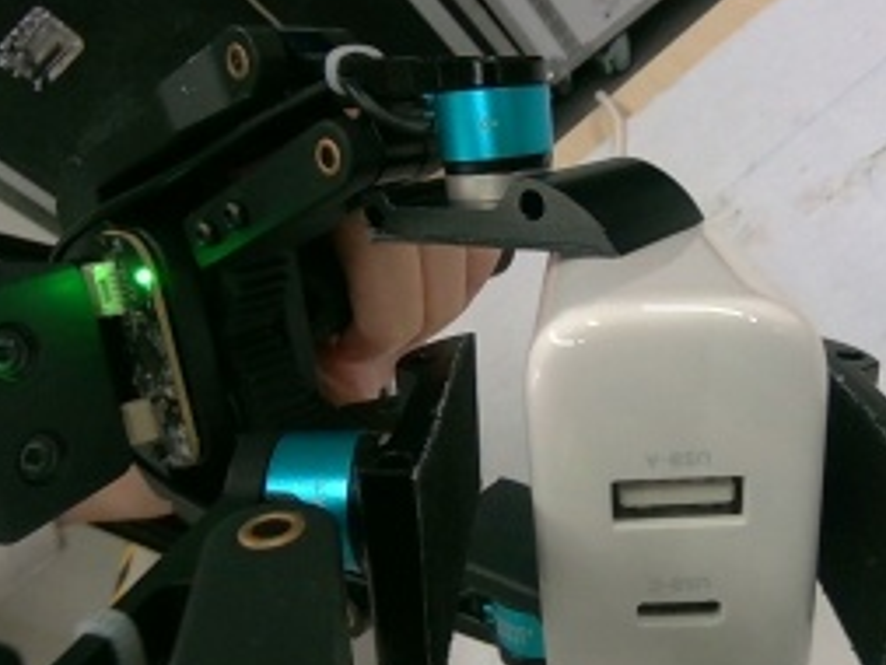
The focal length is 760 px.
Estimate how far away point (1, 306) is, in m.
0.130
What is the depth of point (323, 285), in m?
0.167
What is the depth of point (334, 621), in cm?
5.5
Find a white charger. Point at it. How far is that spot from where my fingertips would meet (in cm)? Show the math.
Where the fingertips would meet: pixel (609, 393), depth ≈ 11.2 cm
White charger: pixel (677, 393), depth ≈ 7.2 cm
Ahead = object depth - fingertip depth = 7.2 - 11.2 = -4.0 cm
Right of the fingertips ≈ 0.3 cm
Down from the fingertips ≈ -0.2 cm
Distance = √(ahead² + right² + down²) = √((-4.0)² + 0.3² + (-0.2)²) = 4.0 cm
